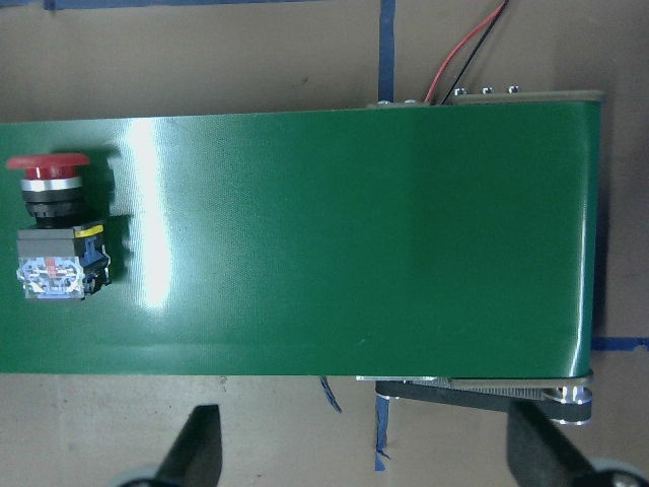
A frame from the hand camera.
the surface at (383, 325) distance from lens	26.9 centimetres
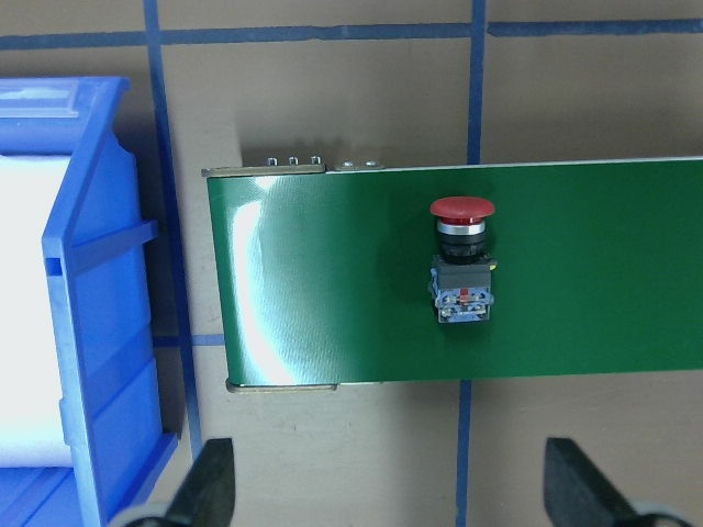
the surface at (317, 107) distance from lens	38.8 centimetres
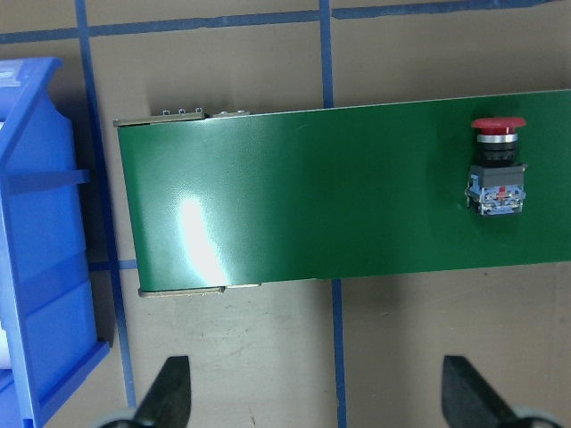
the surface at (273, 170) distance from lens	36.1 centimetres
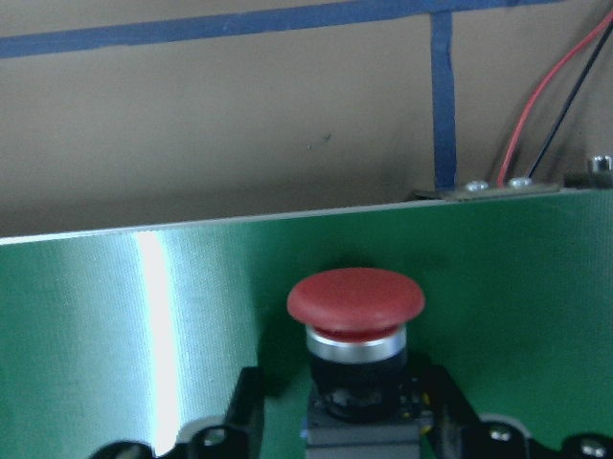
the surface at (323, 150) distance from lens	21.6 centimetres
